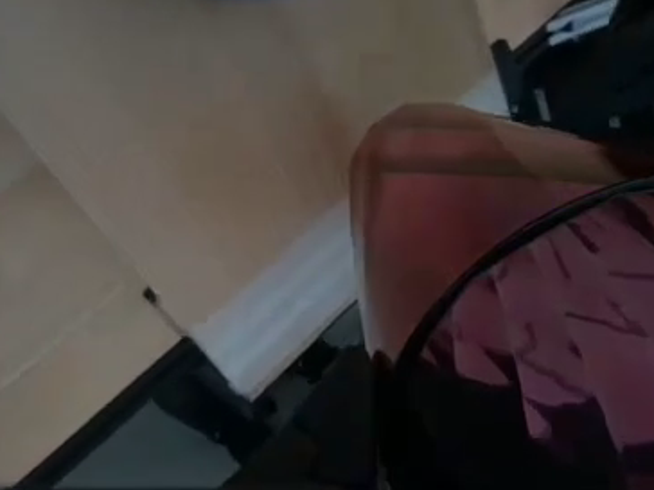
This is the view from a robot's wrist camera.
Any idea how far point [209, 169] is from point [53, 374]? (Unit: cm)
20.5 cm
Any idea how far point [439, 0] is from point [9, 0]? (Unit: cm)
17.5 cm
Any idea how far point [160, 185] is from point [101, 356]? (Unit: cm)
19.3 cm
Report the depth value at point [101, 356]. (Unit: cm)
36.6 cm
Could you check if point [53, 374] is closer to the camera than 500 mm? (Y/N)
Y
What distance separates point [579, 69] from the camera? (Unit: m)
0.242 m
